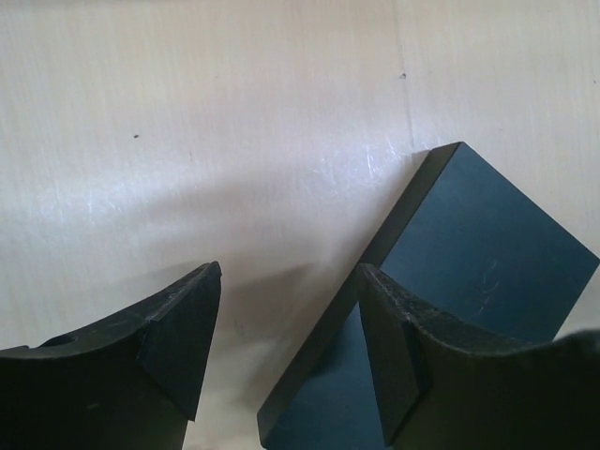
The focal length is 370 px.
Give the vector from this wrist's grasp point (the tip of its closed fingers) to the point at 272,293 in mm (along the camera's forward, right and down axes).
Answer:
(21, -8, 13)

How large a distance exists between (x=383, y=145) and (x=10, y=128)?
159mm

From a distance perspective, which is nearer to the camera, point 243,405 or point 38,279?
point 38,279

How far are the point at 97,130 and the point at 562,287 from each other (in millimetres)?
223

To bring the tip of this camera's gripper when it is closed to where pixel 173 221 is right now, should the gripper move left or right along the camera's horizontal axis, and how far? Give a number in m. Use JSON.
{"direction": "left", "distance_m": 0.050}

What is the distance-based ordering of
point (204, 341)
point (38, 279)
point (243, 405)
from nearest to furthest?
point (204, 341) → point (38, 279) → point (243, 405)

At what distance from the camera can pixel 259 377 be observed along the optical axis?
0.566 ft

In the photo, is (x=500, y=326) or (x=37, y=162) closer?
(x=37, y=162)

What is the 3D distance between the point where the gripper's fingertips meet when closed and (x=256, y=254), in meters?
0.03

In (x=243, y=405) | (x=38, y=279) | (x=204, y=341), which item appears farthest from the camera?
(x=243, y=405)

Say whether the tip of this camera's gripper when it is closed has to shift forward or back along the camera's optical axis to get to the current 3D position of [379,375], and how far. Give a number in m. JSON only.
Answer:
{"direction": "back", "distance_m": 0.031}

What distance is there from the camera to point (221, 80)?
0.16 m

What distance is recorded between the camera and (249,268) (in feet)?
0.55

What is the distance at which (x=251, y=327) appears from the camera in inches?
6.69

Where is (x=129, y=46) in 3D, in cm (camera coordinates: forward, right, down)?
(15.2, -7.2, -7.7)

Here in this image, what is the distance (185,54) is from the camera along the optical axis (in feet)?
0.51

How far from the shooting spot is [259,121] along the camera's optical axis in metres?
0.16

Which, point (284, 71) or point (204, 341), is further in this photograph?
point (284, 71)

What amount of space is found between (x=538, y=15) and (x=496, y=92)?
0.05 m

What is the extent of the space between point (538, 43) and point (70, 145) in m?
0.23

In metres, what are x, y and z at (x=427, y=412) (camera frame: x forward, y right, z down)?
(0.072, 0.025, 0.036)

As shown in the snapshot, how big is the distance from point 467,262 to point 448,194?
0.03m

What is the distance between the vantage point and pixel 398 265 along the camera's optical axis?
0.512ft

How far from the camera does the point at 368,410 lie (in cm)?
15.8

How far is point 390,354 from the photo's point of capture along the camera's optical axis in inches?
3.95

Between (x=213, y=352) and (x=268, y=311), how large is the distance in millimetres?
31

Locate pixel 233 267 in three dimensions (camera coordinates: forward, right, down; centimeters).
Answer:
(16.6, -3.1, 1.7)
